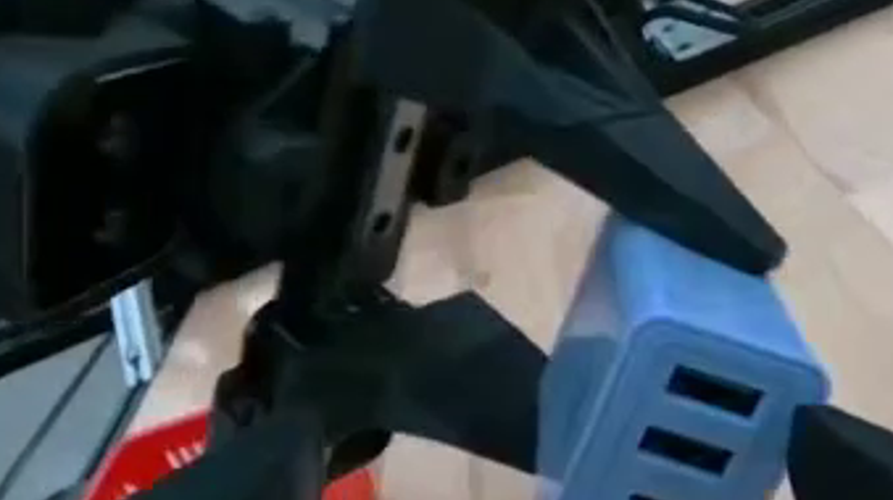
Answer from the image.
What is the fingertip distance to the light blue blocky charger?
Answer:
~0.02 m.
